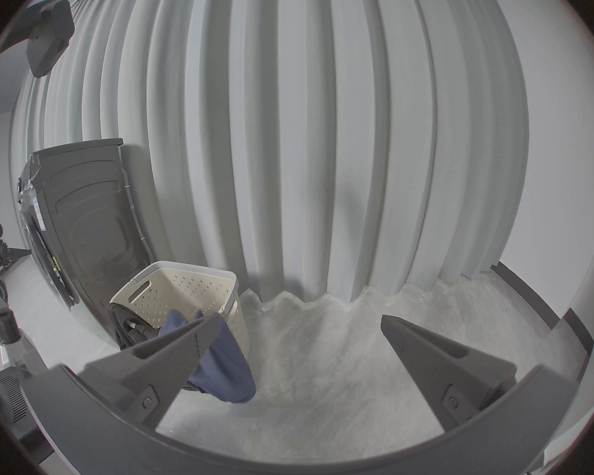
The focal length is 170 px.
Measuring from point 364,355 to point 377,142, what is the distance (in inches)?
31.10

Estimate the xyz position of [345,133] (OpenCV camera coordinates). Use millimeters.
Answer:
(174, -374, 557)

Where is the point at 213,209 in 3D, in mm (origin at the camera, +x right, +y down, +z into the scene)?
(-329, -106, 639)

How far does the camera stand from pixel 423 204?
0.63m

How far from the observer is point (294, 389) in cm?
47.9

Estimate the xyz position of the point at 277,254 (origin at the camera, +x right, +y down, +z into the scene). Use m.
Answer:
(-0.088, 0.077, 0.785)

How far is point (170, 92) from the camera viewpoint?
0.47 metres

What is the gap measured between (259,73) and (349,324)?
1.05 metres

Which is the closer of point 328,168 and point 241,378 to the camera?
point 241,378

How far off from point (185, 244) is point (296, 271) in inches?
21.14

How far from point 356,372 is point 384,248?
54.4 centimetres

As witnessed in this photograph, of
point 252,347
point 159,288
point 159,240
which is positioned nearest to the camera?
point 159,288

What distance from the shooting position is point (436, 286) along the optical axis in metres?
0.85

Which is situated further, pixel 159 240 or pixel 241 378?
pixel 159 240

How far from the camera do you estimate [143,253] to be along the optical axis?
66.1cm

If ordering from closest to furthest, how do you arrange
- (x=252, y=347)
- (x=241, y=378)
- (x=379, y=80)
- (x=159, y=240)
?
(x=241, y=378) < (x=379, y=80) < (x=252, y=347) < (x=159, y=240)

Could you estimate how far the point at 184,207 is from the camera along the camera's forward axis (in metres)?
0.69

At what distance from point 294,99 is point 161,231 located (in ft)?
2.80

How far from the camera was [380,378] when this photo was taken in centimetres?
48.4

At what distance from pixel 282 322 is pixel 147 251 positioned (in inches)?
28.83

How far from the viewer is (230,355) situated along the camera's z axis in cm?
33.3

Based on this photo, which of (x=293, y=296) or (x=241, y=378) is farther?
(x=293, y=296)

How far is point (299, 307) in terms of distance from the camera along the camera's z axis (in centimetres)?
81.8
